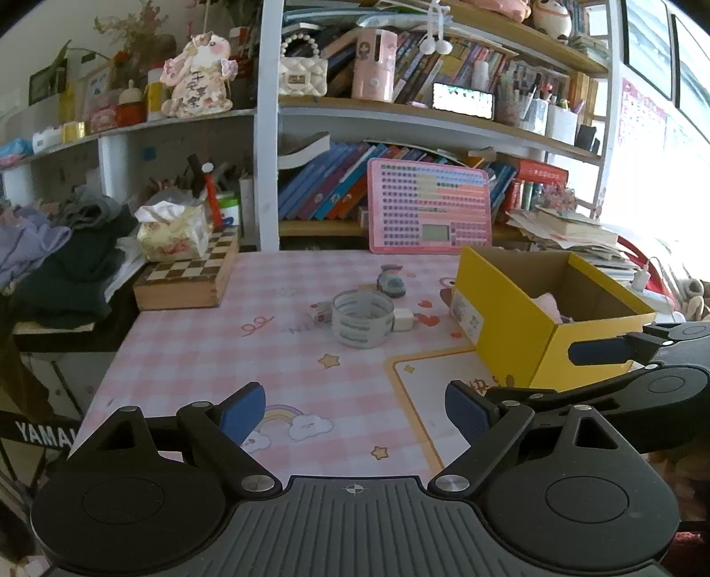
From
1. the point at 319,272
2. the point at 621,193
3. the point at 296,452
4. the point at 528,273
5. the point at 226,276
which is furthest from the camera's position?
the point at 621,193

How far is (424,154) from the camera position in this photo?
74.1 cm

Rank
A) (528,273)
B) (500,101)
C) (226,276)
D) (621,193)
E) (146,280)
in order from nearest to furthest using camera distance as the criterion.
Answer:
(146,280)
(528,273)
(226,276)
(500,101)
(621,193)

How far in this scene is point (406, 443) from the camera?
30.2 cm

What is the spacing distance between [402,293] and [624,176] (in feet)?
4.680

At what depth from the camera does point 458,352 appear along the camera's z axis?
434mm

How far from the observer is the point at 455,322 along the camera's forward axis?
0.499 m

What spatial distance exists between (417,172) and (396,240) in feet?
0.573

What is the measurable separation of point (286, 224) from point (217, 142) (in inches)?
14.53

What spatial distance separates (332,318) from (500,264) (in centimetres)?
27.5

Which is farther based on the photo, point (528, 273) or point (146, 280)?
point (528, 273)

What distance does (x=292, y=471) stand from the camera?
26.6 centimetres

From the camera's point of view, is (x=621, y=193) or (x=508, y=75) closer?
(x=508, y=75)

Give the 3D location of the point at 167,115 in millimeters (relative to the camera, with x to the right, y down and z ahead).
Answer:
(-409, -412, 542)

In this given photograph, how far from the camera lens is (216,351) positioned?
40.2cm

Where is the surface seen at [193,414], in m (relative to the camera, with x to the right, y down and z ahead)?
(-0.048, 0.032, 0.086)

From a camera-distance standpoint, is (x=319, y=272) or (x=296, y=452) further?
(x=319, y=272)

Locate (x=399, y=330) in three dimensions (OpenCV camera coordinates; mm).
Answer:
(61, 34, 468)

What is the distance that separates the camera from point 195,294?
1.546ft

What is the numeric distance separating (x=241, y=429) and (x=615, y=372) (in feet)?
1.613

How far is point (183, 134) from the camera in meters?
0.769

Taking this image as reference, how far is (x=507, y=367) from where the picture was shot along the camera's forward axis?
0.364m

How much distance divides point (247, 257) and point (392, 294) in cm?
32.2
